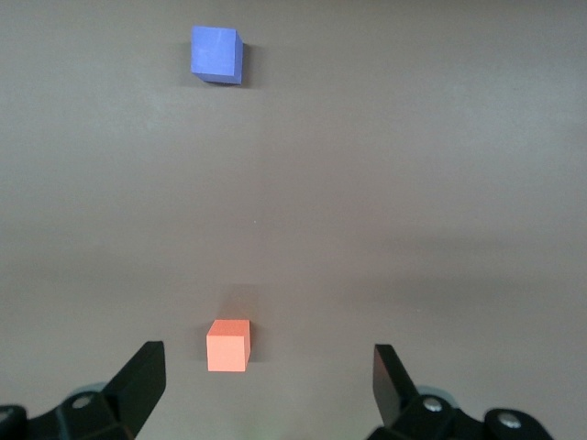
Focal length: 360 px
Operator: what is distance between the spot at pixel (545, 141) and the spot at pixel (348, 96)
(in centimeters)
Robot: 32.0 cm or so.
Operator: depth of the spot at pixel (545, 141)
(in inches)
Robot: I'd estimate 21.8 in.
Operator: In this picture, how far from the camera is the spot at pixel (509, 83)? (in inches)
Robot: About 21.2 in.
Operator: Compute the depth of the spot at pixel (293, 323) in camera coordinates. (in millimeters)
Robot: Somewhere near 617 mm.
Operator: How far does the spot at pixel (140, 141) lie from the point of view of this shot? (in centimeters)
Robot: It's roughly 56.0 cm from the lens.
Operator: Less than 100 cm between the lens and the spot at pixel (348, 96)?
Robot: Yes
